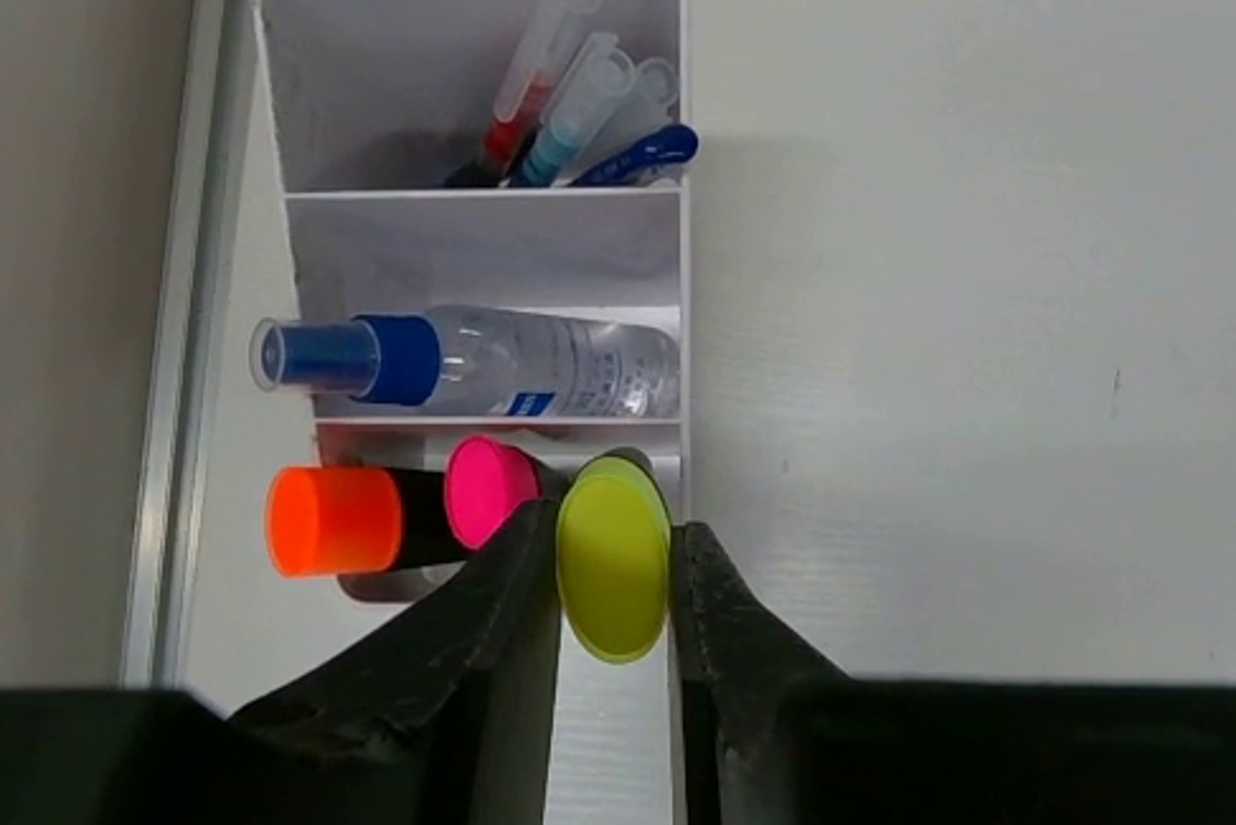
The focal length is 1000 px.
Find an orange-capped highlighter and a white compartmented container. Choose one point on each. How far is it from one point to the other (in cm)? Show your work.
Orange-capped highlighter: at (336, 519), depth ≈ 23.6 cm
White compartmented container: at (387, 41), depth ≈ 24.4 cm
Offset across the image ≈ 11.7 cm
Depth offset = 24.4 - 23.6 = 0.8 cm
Total distance = √(offset across the image² + depth offset²) = √(11.7² + 0.8²) = 11.7 cm
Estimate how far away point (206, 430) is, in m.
0.348
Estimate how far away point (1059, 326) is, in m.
0.328
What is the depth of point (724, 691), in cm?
8.1
